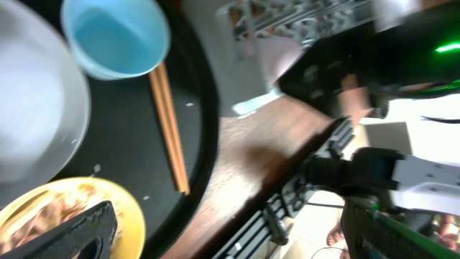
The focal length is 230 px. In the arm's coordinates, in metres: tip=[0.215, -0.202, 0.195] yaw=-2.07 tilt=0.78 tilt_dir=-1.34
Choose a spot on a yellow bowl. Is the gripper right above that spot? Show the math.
Yellow bowl: pixel (130, 245)
Going straight down, the gripper lands at: (119, 163)
Gap right in the picture ≈ 0.005 m
Gap up in the picture ≈ -0.083 m
Picture right, in the arm's axes = (cos(yaw), sin(yaw)) = (cos(-2.07), sin(-2.07)) = (-0.479, -0.878)
Picture up, in the arm's axes = (-sin(yaw), cos(yaw)) = (0.878, -0.479)
Move = gap right × picture right + gap up × picture up = 0.005 × (-0.479, -0.878) + (-0.083) × (0.878, -0.479) = (-0.075, 0.035) m
New position = tip + move = (0.215, -0.202) + (-0.075, 0.035) = (0.140, -0.167) m
Distance to move = √((-0.075)² + 0.035²) = 0.083 m
Lined up (within 0.02 m)? 0.083 ≥ 0.02, so no
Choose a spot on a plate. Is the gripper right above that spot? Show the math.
Plate: pixel (45, 101)
Going straight down, the gripper lands at: (119, 163)
Gap right in the picture ≈ -0.068 m
Gap up in the picture ≈ 0.063 m
Picture right, in the arm's axes = (cos(yaw), sin(yaw)) = (cos(-2.07), sin(-2.07)) = (-0.479, -0.878)
Picture up, in the arm's axes = (-sin(yaw), cos(yaw)) = (0.878, -0.479)
Move = gap right × picture right + gap up × picture up = -0.068 × (-0.479, -0.878) + 0.063 × (0.878, -0.479) = (0.088, 0.030) m
New position = tip + move = (0.215, -0.202) + (0.088, 0.030) = (0.303, -0.172) m
Distance to move = √(0.088² + 0.030²) = 0.093 m
Lined up (within 0.02 m)? 0.093 ≥ 0.02, so no
